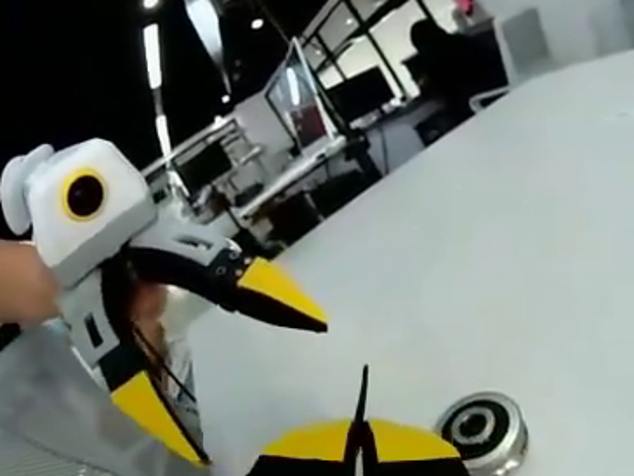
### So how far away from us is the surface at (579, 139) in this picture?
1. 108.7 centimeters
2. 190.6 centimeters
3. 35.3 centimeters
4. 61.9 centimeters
3

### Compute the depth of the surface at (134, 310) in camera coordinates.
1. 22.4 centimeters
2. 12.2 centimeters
1

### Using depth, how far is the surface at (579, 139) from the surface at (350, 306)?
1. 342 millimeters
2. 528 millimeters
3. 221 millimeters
1

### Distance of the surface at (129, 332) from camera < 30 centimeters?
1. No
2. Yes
2

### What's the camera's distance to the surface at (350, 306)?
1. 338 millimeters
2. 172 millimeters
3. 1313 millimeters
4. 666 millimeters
1

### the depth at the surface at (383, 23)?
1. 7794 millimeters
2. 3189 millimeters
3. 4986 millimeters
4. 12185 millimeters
2

